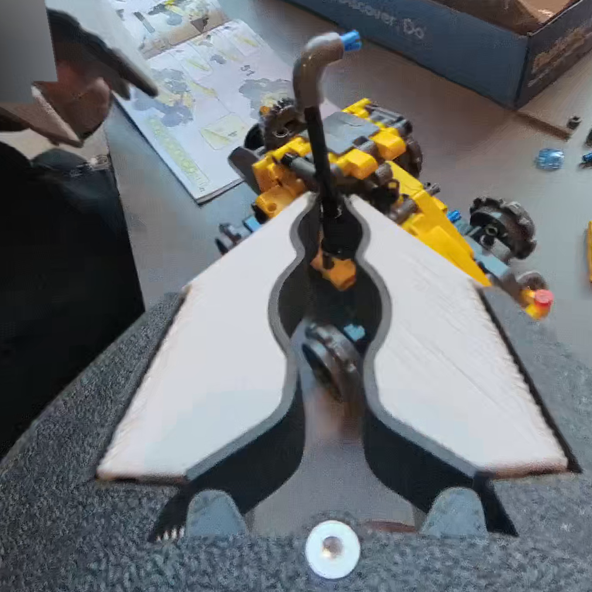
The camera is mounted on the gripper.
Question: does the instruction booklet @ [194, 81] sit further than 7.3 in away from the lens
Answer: yes

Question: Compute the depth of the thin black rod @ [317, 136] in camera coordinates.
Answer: around 5.1 in

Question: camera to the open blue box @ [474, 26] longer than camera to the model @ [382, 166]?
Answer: yes

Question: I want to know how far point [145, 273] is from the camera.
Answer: around 11.4 in

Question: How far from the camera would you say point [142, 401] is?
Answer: around 3.0 in

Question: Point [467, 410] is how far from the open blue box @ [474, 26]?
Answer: around 11.9 in

